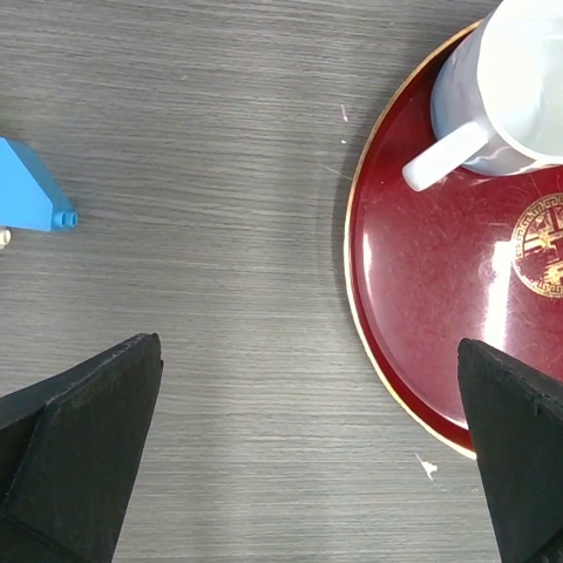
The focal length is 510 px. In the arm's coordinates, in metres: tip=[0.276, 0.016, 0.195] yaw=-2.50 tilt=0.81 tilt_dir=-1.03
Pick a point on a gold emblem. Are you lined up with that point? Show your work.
Gold emblem: at (560, 229)
Spot straight below the gripper: (283, 294)
Offset right in the picture: about 0.185 m
Offset up in the picture: about 0.043 m
Picture right, in the arm's axes = (cos(yaw), sin(yaw)) = (cos(-2.50), sin(-2.50)) = (-0.801, -0.598)
Picture up, in the arm's axes = (-sin(yaw), cos(yaw)) = (0.598, -0.801)
Move = offset right * picture right + offset up * picture up = 0.185 * (-0.801, -0.598) + 0.043 * (0.598, -0.801) = (-0.122, -0.145) m
Target = tip + move = (0.276, 0.016) + (-0.122, -0.145) = (0.154, -0.129) m
Length of the move = sqrt((-0.122)^2 + (-0.145)^2) = 0.189 m
Lined up (within 0.02 m)? 0.189 >= 0.02, so no
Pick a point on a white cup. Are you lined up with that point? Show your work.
White cup: at (542, 85)
Spot straight below the gripper: (283, 294)
Offset right in the picture: about 0.158 m
Offset up in the picture: about 0.129 m
Picture right, in the arm's axes = (cos(yaw), sin(yaw)) = (cos(-2.50), sin(-2.50)) = (-0.801, -0.598)
Picture up, in the arm's axes = (-sin(yaw), cos(yaw)) = (0.598, -0.801)
Move = offset right * picture right + offset up * picture up = 0.158 * (-0.801, -0.598) + 0.129 * (0.598, -0.801) = (-0.049, -0.198) m
Target = tip + move = (0.276, 0.016) + (-0.049, -0.198) = (0.227, -0.182) m
Length of the move = sqrt((-0.049)^2 + (-0.198)^2) = 0.204 m
Lined up (within 0.02 m)? 0.204 >= 0.02, so no
